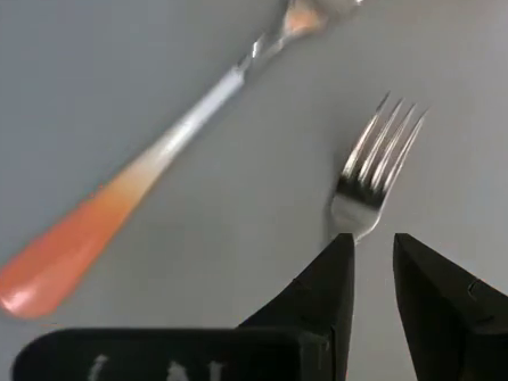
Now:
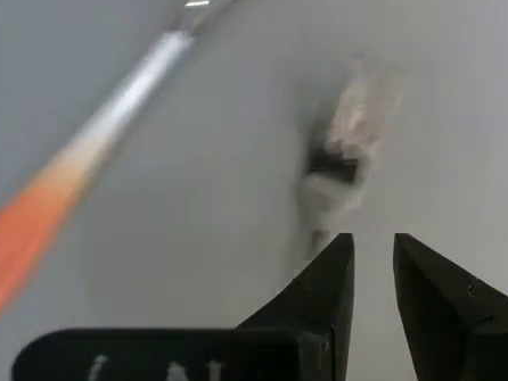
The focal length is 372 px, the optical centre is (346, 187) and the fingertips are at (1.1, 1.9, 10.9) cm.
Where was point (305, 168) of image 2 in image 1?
[331, 196]
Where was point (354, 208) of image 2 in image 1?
[374, 227]
